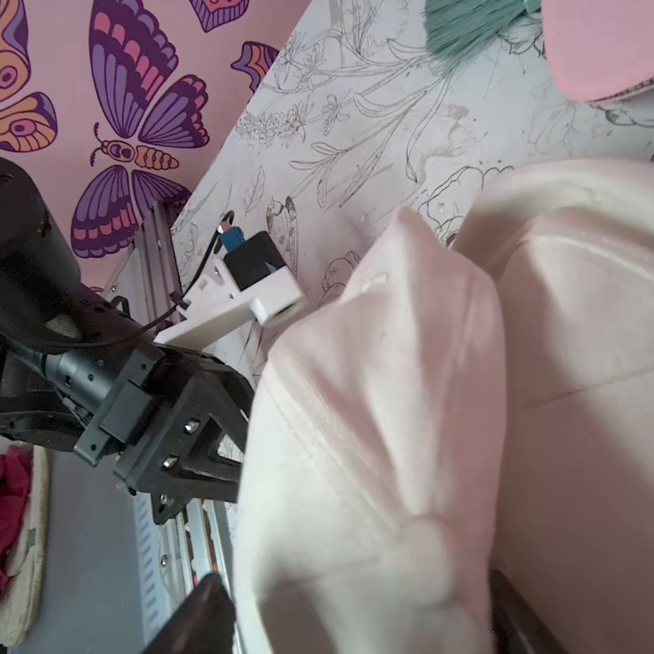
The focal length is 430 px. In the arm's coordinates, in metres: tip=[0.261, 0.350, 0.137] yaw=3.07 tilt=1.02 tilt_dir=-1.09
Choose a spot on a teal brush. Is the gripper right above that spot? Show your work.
Teal brush: pixel (471, 11)
Going straight down, the gripper lands at: (351, 598)
Gap right in the image: about 0.006 m
Gap up in the image: about 0.292 m
Image right, in the arm's axes = (cos(yaw), sin(yaw)) = (cos(3.07), sin(3.07)) = (-0.997, 0.072)
Image up, in the arm's axes = (-sin(yaw), cos(yaw)) = (-0.072, -0.997)
Move = gap right * image right + gap up * image up = 0.006 * (-0.997, 0.072) + 0.292 * (-0.072, -0.997) = (-0.027, -0.291) m
Target = tip + move = (0.261, 0.350) + (-0.027, -0.291) = (0.234, 0.059) m
Length of the move = sqrt((-0.027)^2 + (-0.291)^2) = 0.292 m
Lined up (within 0.02 m)? 0.292 >= 0.02, so no
